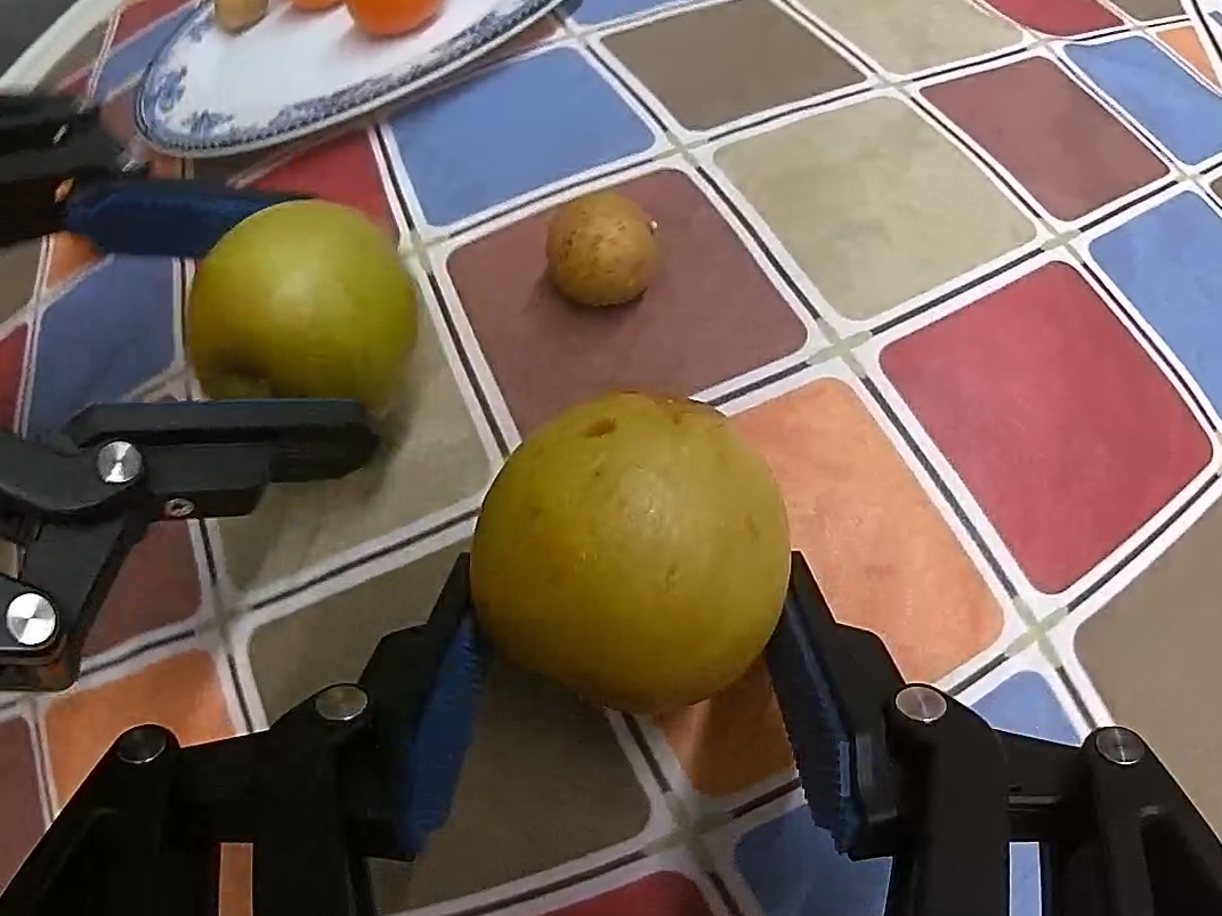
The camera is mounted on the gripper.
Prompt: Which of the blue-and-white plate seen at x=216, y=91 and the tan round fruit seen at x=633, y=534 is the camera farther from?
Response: The blue-and-white plate.

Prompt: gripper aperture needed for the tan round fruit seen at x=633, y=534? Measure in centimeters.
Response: 4.4 cm.

